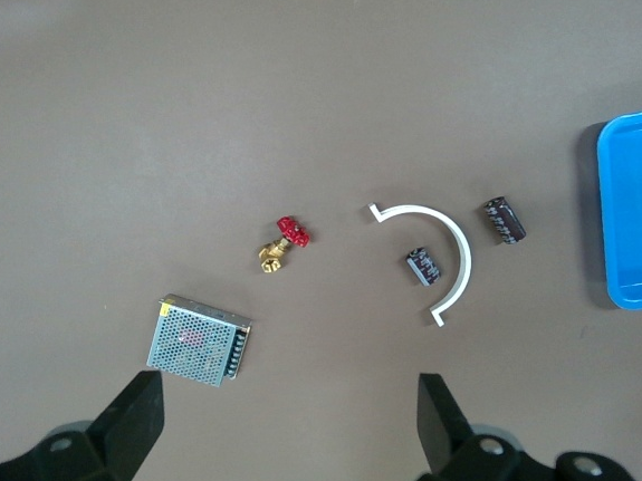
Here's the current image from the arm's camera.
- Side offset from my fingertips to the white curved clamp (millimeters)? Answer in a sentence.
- The side-to-side move that centers the gripper on the white curved clamp is 127 millimetres to the right.
